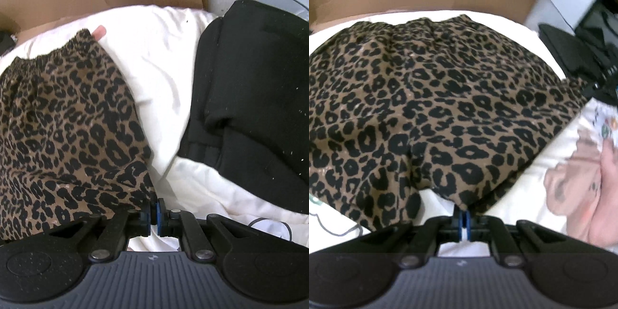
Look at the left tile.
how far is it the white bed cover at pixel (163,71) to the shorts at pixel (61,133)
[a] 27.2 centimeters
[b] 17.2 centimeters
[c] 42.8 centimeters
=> b
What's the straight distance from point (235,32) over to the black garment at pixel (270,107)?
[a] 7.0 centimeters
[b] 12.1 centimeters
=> b
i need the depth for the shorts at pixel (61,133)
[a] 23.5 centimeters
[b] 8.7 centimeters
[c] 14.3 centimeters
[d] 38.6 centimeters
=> a
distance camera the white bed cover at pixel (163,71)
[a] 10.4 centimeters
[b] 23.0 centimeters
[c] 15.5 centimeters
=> b
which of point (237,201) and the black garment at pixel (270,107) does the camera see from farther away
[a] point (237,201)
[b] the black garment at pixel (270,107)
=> a
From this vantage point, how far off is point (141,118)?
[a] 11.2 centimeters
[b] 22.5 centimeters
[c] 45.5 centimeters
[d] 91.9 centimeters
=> b
